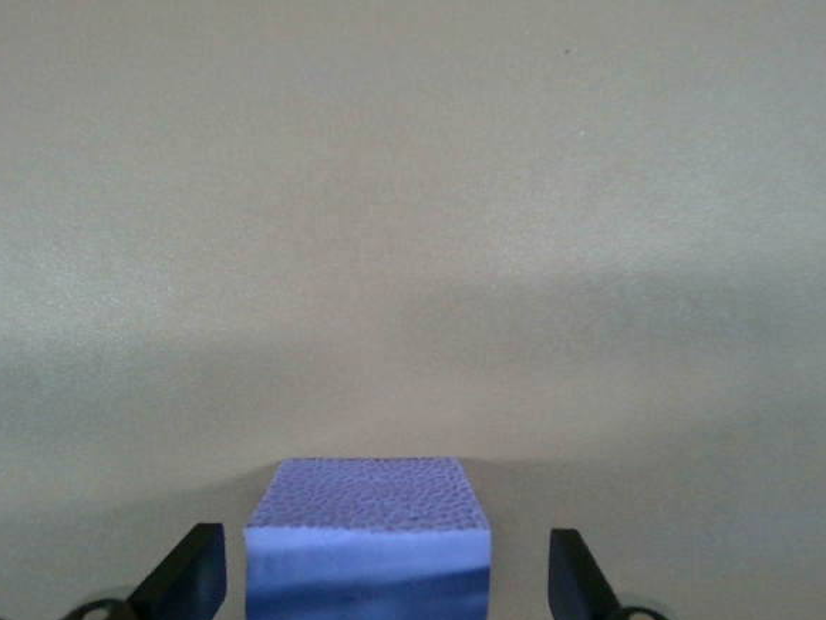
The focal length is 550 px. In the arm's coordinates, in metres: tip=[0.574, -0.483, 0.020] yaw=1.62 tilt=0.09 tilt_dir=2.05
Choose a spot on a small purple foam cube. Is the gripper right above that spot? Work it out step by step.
Small purple foam cube: at (368, 562)
Spot straight below the gripper: (387, 555)
Offset right in the image ≈ -0.004 m
Offset up in the image ≈ 0.014 m
Image right, in the arm's axes = (cos(yaw), sin(yaw)) = (cos(1.62), sin(1.62)) = (-0.049, 0.999)
Image up, in the arm's axes = (-sin(yaw), cos(yaw)) = (-0.999, -0.049)
Move = offset right × image right + offset up × image up = -0.004 × (-0.049, 0.999) + 0.014 × (-0.999, -0.049) = (-0.014, -0.005) m
Goal = tip + move = (0.574, -0.483) + (-0.014, -0.005) = (0.560, -0.488) m
Distance to move = √((-0.014)² + (-0.005)²) = 0.015 m
Lined up (within 0.02 m)? 0.015 < 0.02, so yes
